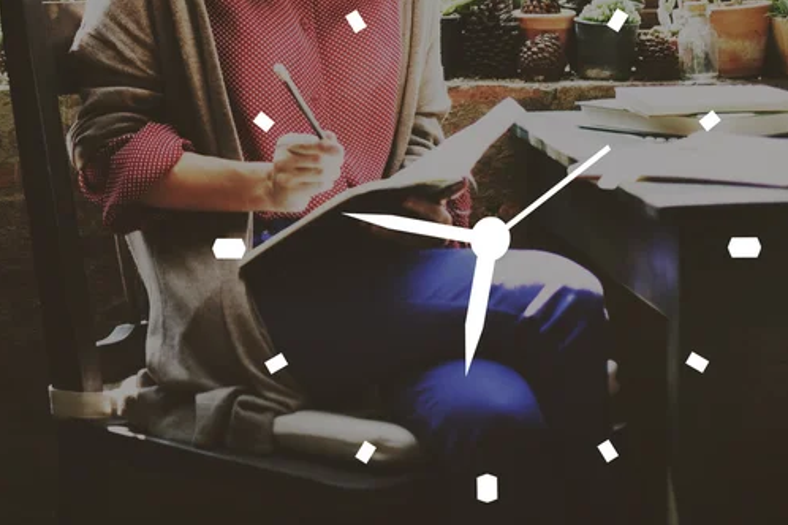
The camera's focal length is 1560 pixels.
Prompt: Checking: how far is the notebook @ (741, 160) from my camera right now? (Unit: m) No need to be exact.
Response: 1.82 meters

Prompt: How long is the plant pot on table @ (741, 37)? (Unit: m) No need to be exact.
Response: 0.11 meters

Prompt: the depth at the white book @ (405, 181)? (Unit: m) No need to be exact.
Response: 1.61 meters

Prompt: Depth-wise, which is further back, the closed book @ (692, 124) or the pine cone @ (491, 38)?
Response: the pine cone

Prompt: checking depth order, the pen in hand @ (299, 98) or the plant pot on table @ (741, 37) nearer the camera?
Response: the pen in hand

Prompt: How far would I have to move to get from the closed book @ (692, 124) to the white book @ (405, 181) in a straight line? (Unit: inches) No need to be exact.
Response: 22 inches

